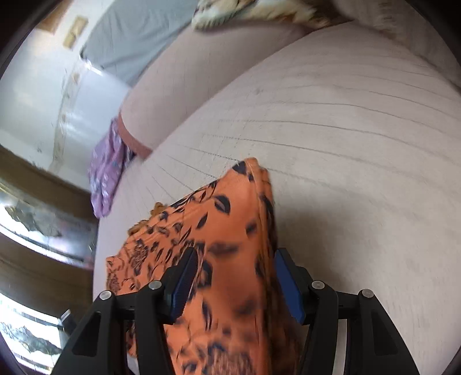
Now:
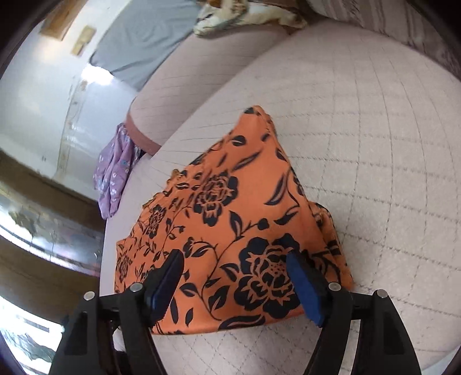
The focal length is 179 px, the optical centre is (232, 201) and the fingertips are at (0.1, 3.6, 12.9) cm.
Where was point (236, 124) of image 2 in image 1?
[222, 175]
